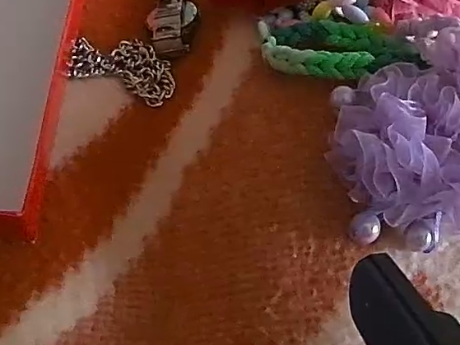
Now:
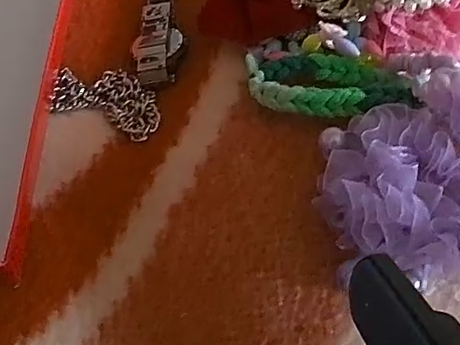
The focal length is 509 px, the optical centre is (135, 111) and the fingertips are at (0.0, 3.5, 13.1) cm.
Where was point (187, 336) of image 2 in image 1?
[200, 291]
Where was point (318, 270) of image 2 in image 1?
[331, 223]
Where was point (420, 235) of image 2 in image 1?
[430, 183]
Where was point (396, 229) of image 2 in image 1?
[407, 177]
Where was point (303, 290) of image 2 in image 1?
[316, 242]
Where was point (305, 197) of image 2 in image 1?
[317, 152]
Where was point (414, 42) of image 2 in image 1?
[421, 9]
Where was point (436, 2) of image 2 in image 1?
out of view
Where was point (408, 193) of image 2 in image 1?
[417, 142]
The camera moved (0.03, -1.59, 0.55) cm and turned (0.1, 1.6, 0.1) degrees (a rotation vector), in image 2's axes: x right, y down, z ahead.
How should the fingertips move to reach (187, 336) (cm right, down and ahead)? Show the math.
In image 1: (200, 291)
Lens distortion: too large to triangulate
Depth by eye ≈ 17.0 cm
Right of the camera ≈ 1.9 cm
Down from the camera ≈ 8.1 cm
From the fingertips = (right, down, depth) - fingertips = (1.9, 8.1, 17.0) - (0.0, 3.5, 13.1) = (1.9, 4.6, 3.9) cm
Between the fingers? no
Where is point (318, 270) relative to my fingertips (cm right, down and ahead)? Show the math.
In image 1: (331, 223)
Lens distortion: too large to triangulate
Depth by eye ≈ 16.6 cm
Right of the camera ≈ 6.5 cm
Down from the camera ≈ 5.6 cm
From the fingertips = (right, down, depth) - fingertips = (6.5, 5.6, 16.6) - (0.0, 3.5, 13.1) = (6.5, 2.1, 3.5) cm
Between the fingers? no
